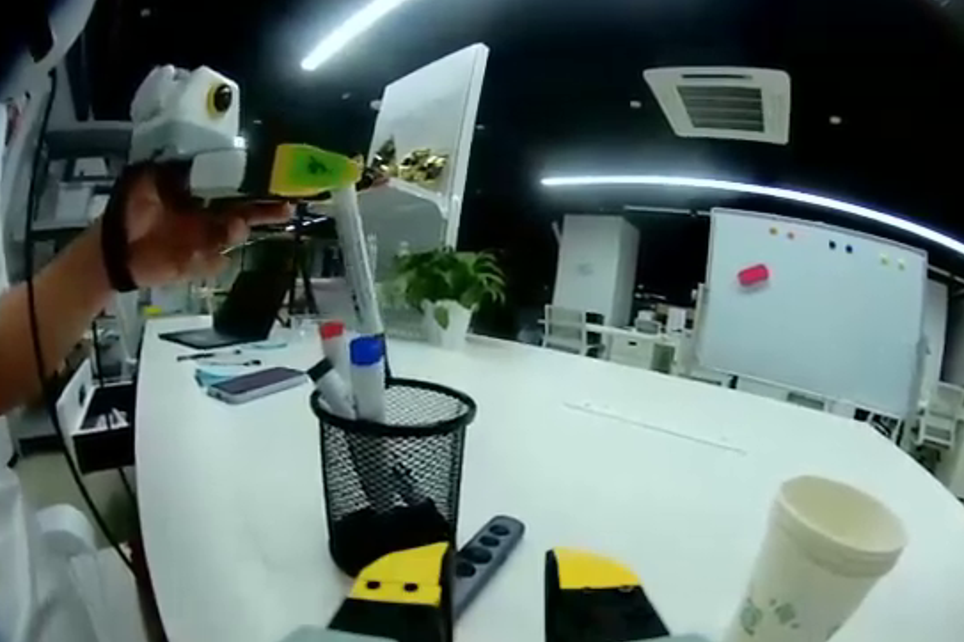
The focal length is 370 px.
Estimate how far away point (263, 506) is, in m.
0.213
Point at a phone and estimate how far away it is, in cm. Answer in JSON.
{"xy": [277, 378], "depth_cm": 48.5}
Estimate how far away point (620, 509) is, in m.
0.287
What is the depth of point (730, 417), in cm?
63.3
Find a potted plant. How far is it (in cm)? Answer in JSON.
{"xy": [446, 281], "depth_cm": 102.9}
